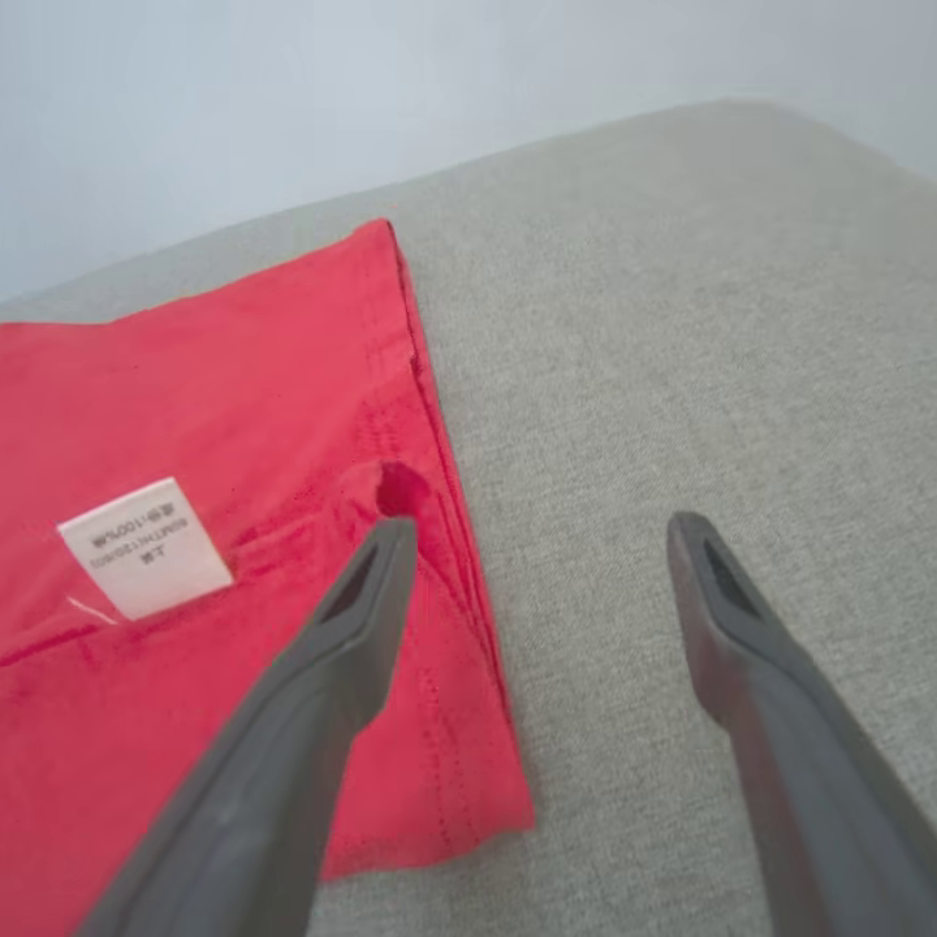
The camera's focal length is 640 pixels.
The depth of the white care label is fourteen centimetres.
